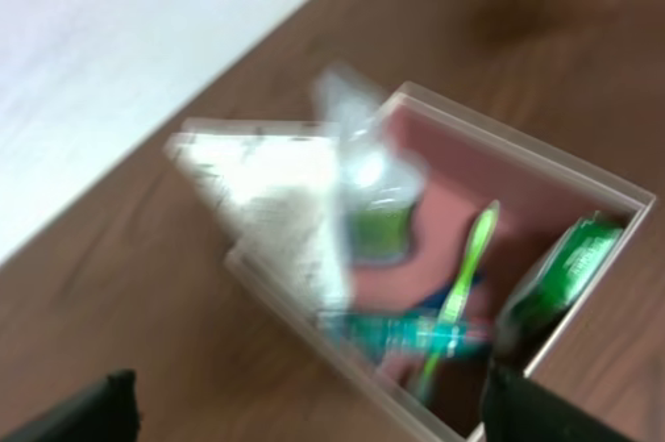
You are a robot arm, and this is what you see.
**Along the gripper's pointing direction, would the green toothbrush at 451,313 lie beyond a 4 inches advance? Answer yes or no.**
yes

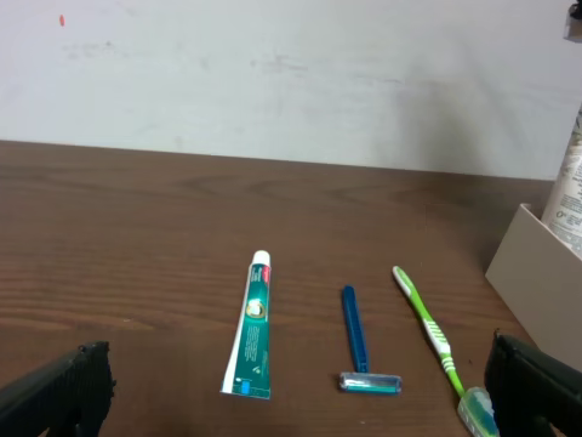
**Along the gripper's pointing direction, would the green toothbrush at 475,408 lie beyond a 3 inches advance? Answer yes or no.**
yes

